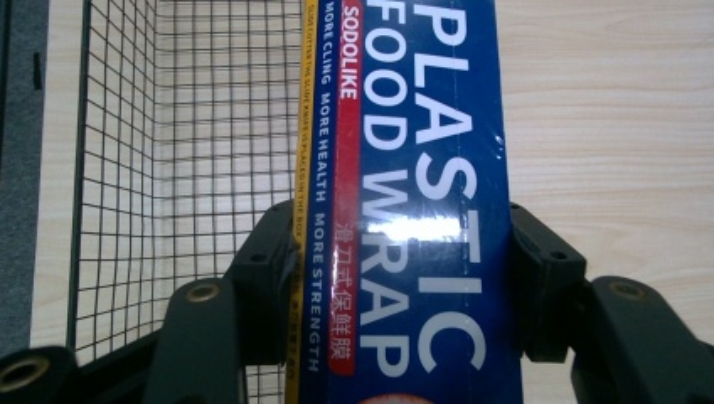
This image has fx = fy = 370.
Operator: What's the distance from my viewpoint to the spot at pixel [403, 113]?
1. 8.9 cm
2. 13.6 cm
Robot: 1
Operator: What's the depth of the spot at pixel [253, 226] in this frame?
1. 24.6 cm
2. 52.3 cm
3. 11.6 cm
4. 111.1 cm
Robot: 1
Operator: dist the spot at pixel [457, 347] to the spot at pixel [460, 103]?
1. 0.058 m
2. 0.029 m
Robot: 1
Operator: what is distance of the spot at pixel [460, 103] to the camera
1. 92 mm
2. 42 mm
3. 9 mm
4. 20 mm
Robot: 1
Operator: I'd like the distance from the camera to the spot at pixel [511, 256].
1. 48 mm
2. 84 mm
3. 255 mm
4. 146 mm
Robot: 2
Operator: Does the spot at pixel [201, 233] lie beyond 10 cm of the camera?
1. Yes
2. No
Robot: 1
